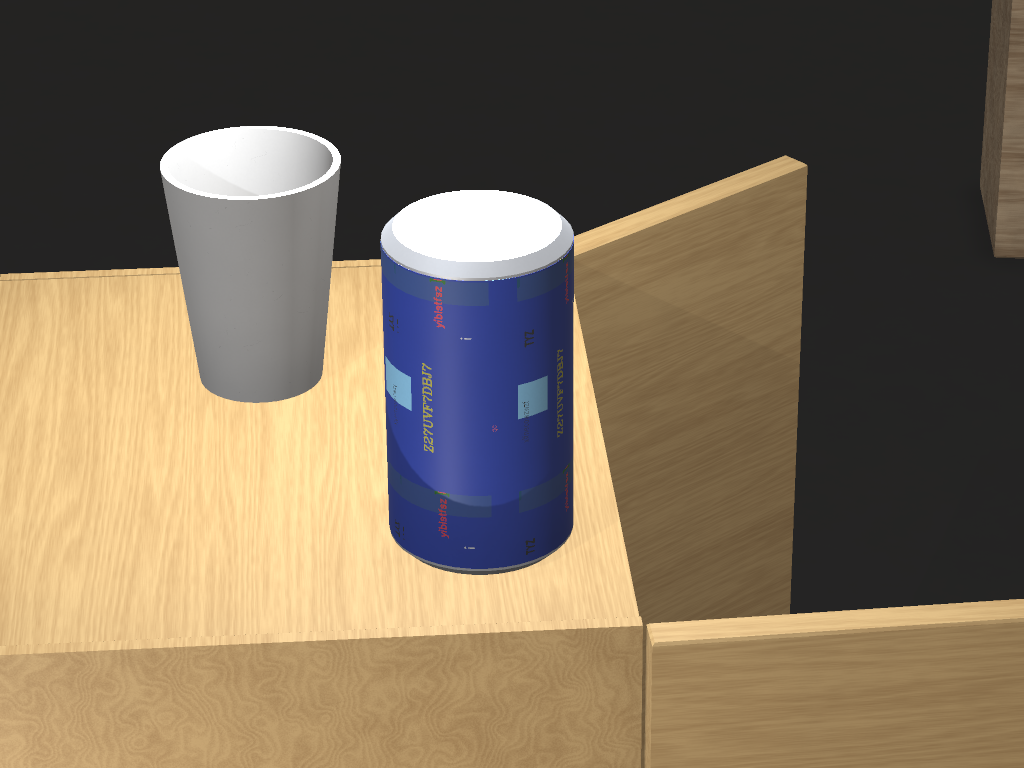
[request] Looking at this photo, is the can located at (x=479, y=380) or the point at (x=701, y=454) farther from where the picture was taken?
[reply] The point at (x=701, y=454).
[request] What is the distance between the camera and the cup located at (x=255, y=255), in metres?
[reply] 1.180 meters.
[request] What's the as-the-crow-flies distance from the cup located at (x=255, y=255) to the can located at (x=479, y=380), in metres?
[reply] 0.152 meters.
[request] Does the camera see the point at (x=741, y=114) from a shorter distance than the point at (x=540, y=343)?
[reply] No.
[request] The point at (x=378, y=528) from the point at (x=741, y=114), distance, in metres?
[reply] 3.574 meters.
